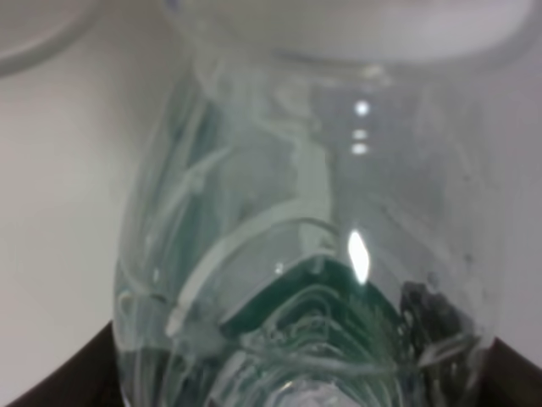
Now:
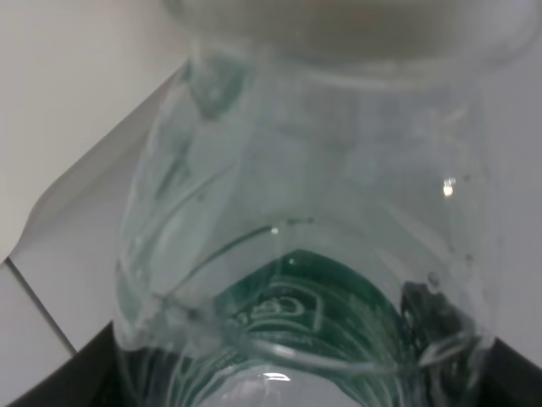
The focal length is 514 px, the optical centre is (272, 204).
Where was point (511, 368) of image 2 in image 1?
on the gripper
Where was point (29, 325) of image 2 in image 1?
out of view
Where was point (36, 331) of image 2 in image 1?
out of view
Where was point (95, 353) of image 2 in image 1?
on the gripper
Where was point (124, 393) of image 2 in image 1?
on the gripper
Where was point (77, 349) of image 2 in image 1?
on the gripper
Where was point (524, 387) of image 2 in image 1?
on the gripper
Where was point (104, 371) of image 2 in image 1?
on the gripper
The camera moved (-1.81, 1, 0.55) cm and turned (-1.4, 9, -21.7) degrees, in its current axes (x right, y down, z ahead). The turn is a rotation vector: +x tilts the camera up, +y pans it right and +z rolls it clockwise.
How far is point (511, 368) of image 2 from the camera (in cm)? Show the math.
Same point in image 1: it moves with the camera, so can't triangulate
Depth by eye ≈ 8.7 cm
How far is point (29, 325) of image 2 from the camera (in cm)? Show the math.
Same point in image 1: out of view, so can't triangulate
Depth by eye ≈ 31.5 cm
